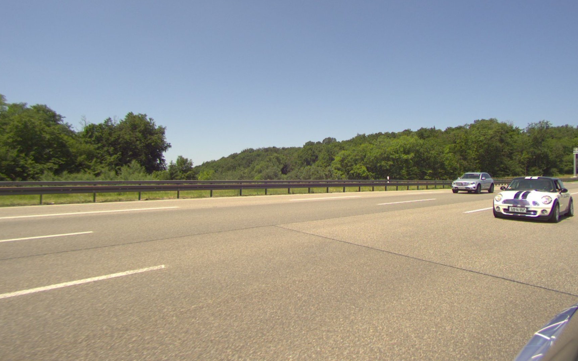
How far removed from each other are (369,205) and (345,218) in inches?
181

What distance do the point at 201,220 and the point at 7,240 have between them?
14.2ft

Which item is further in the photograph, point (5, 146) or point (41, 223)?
point (5, 146)

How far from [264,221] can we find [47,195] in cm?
1336

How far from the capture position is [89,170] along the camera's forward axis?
249 feet

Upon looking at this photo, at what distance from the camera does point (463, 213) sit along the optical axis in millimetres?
12010

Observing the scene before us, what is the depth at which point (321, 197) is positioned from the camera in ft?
61.3

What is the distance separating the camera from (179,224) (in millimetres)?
8710

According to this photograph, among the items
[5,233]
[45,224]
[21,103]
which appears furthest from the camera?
[21,103]

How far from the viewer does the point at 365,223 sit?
30.7ft

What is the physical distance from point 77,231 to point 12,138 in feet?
258

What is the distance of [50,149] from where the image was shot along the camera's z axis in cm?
6964

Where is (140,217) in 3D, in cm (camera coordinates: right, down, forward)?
(-449, 107, 1001)

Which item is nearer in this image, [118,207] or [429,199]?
[118,207]

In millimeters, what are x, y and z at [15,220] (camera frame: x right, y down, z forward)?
(-7651, 1072, 9116)

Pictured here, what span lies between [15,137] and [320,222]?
80338 mm

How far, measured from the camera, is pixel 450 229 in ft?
28.5

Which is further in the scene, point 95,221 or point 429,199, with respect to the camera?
point 429,199

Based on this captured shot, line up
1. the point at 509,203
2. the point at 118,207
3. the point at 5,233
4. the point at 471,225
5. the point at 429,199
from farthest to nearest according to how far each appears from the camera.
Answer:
the point at 429,199
the point at 118,207
the point at 509,203
the point at 471,225
the point at 5,233

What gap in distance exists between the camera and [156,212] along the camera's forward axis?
11235 millimetres

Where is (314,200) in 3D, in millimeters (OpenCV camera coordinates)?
(1220, 949, 16539)

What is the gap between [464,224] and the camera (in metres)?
9.47

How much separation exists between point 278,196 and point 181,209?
24.9 ft
